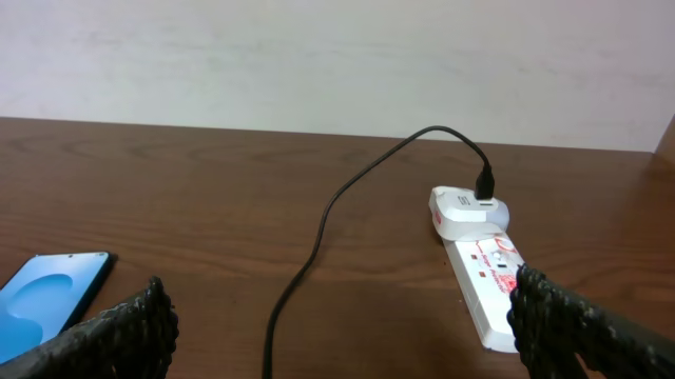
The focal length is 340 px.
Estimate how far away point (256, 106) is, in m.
0.60
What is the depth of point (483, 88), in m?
0.57
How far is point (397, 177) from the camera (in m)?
0.49
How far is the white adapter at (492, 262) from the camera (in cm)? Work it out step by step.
Real size ≈ 6.6 cm
Opposite edges: (456, 277), (518, 252)
Apparent size = √((518 − 456)² + (277 − 252)²) = 67 px
Distance from the camera = focal length × real size ÷ apparent size = 340 × 6.6 ÷ 67 = 33.5 cm
